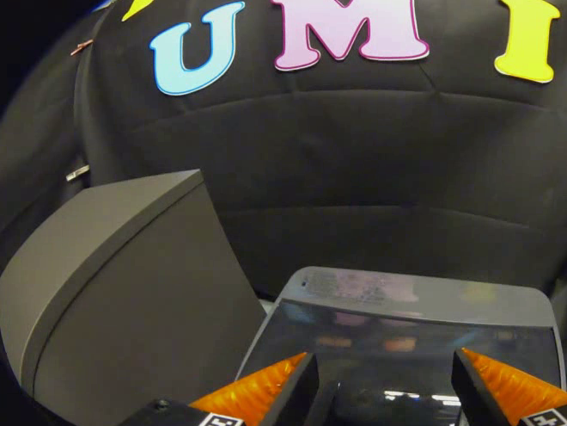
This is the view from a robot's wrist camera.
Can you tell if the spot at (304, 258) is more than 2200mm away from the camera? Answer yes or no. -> No.
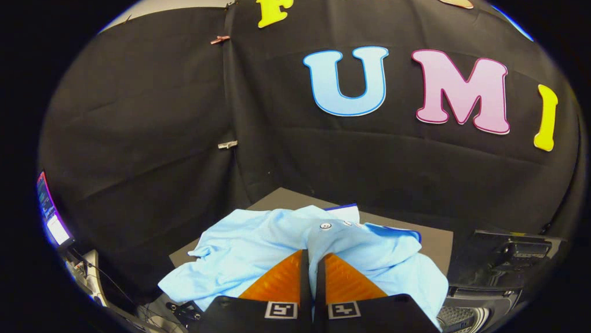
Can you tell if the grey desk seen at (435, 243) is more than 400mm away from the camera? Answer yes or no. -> No.
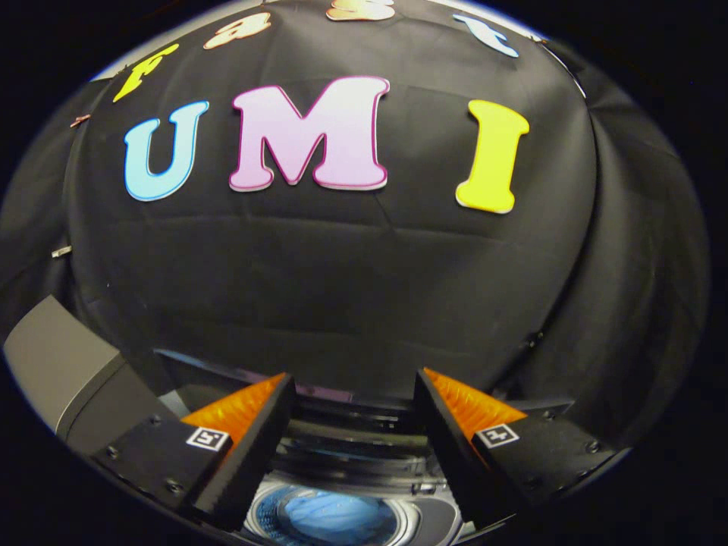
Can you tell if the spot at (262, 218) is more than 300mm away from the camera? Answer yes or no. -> Yes.
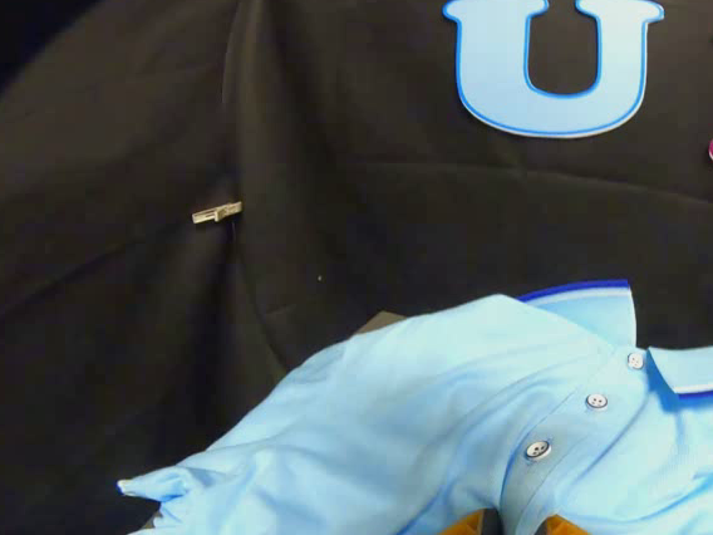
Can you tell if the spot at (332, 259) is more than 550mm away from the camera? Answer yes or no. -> Yes.
